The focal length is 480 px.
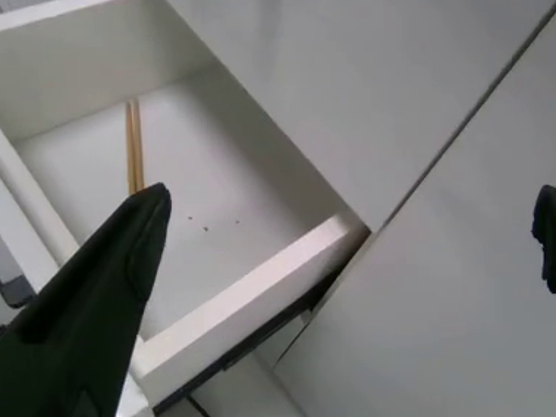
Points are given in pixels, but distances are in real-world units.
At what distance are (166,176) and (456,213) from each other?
0.331m

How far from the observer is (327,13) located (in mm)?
255

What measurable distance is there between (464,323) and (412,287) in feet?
0.133

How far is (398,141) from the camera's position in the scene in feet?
0.842

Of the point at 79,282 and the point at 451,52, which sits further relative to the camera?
the point at 451,52

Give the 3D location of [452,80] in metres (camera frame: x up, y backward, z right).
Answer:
(0.058, -0.210, 0.079)

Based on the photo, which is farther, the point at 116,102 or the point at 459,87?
the point at 116,102

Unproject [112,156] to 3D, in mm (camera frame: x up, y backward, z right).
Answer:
(54, -511, -170)

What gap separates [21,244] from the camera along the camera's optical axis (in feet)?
0.946

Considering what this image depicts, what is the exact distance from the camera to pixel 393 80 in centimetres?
23.9

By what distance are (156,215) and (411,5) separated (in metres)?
0.161

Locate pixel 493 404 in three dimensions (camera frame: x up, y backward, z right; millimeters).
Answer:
(-128, -298, 140)

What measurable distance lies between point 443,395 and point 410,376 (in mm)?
32

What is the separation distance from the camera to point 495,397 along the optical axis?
0.961 feet

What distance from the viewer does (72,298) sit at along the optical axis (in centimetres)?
8.5

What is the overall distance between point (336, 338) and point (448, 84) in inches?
11.67

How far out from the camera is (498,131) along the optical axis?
7.97 inches

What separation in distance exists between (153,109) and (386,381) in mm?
361

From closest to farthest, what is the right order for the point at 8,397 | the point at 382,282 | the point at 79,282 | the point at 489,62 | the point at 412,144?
the point at 8,397 < the point at 79,282 < the point at 489,62 < the point at 412,144 < the point at 382,282

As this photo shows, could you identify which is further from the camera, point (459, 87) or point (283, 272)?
point (283, 272)

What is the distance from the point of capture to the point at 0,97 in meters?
0.456

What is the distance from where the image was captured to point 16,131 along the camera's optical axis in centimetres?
49.7

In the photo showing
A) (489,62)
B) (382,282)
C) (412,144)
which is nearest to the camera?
(489,62)
